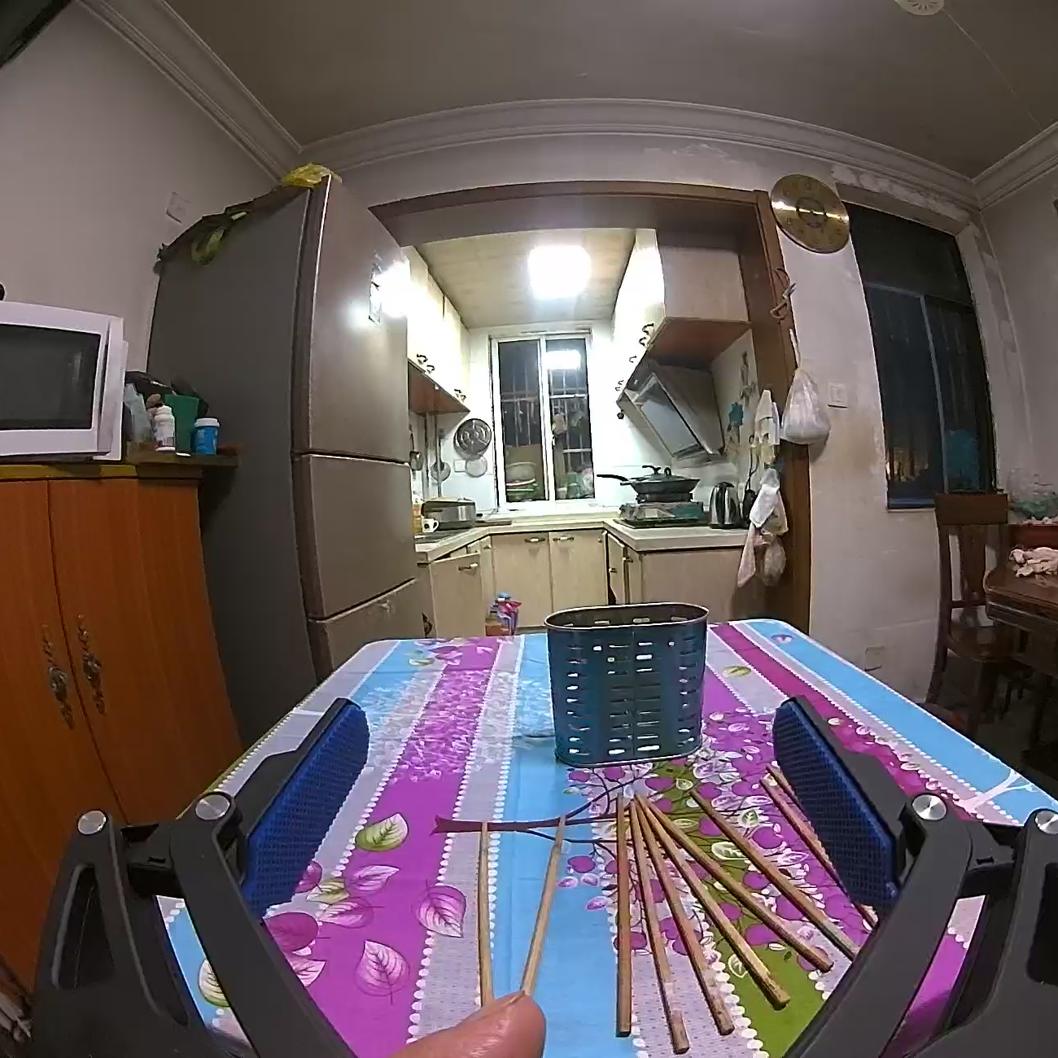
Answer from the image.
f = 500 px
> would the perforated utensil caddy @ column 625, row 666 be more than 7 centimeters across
Yep.
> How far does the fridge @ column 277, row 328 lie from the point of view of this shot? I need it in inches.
Approx. 35.1 inches.
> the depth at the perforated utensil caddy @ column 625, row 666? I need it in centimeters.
Approx. 43.2 centimeters.
